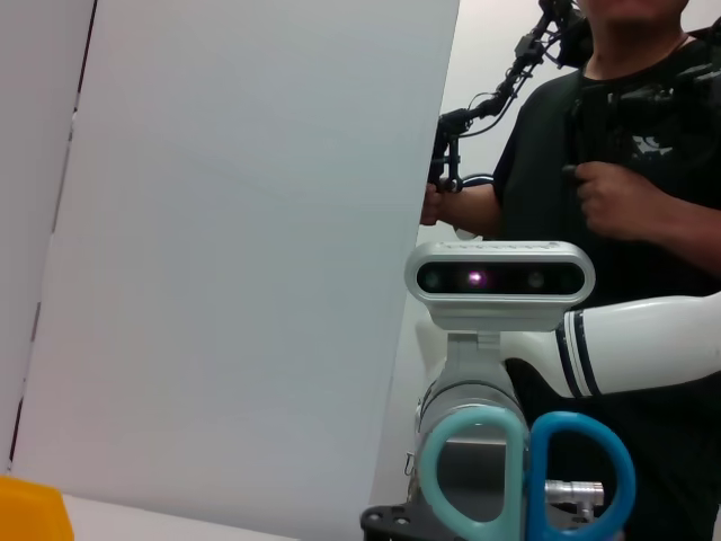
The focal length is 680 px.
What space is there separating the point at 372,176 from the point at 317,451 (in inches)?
12.63

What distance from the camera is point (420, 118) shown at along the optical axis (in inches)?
30.62

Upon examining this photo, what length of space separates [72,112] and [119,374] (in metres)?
0.291

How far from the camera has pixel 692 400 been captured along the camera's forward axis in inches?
30.97

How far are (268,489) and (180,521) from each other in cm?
10.0

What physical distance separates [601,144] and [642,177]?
81 millimetres

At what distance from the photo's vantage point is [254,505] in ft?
2.576

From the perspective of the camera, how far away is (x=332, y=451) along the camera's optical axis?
788mm

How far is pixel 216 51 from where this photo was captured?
75.3 cm

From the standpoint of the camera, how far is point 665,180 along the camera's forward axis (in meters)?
0.788

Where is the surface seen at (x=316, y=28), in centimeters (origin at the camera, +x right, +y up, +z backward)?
(-4.1, 27.0, -75.9)

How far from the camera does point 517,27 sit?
2.067m

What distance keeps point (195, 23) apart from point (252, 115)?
0.375 feet

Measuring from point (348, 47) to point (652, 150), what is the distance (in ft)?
1.212

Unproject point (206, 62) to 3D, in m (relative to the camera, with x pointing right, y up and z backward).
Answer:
(-0.160, 0.231, -0.754)

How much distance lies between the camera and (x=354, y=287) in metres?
0.783

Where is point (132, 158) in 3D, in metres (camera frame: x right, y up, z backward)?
(-0.242, 0.126, -0.755)

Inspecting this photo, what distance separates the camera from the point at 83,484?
0.775 metres
